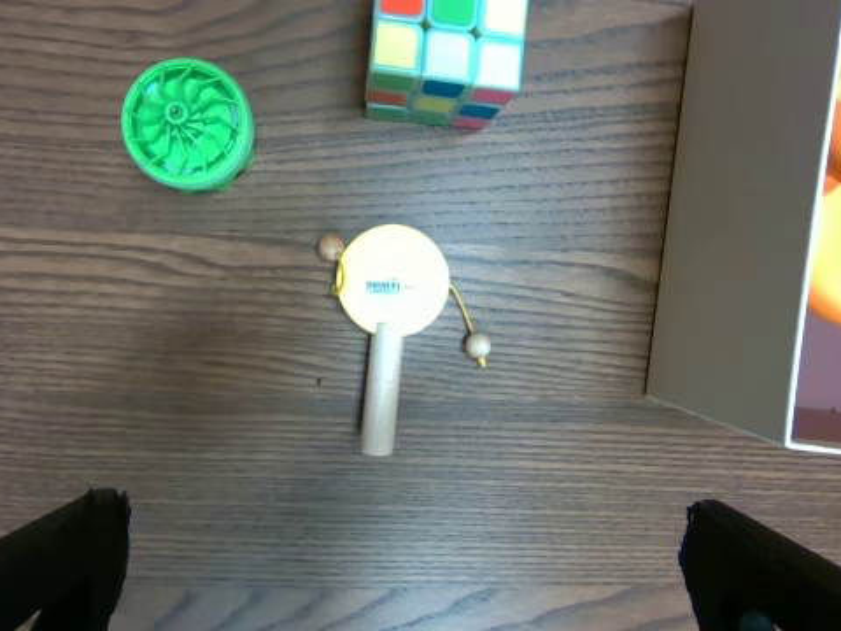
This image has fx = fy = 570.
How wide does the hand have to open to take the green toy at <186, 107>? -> Approximately 0.052 m.
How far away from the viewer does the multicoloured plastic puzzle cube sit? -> Approximately 0.204 m.
